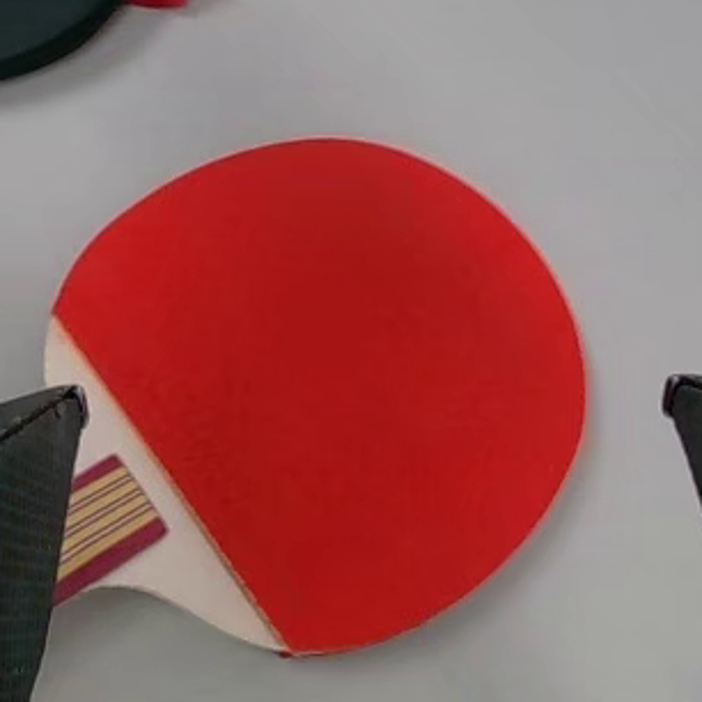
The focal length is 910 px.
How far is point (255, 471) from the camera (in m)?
0.252
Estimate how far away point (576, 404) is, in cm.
28.7
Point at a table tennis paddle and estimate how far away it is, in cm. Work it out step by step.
Pixel: (320, 345)
Edge pixels: (315, 141), (315, 652)
Apparent span = 652 - 141 = 511 px
Actual span: about 16.0 cm
Depth = focal length * actual span / apparent span = 910 * 16.0 / 511 = 28.5 cm
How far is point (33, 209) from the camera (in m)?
0.280
